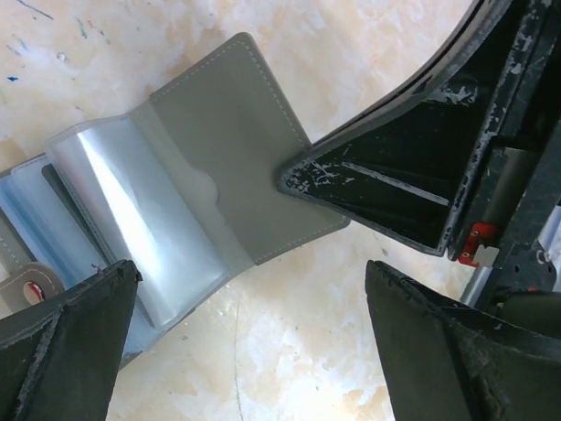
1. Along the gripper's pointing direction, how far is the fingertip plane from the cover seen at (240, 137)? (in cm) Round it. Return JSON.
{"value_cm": 7}
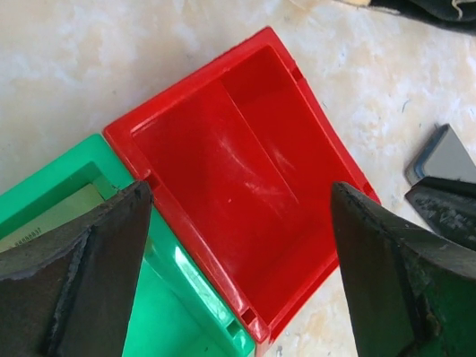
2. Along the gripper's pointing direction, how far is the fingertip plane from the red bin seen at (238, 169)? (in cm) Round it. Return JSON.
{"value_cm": 9}
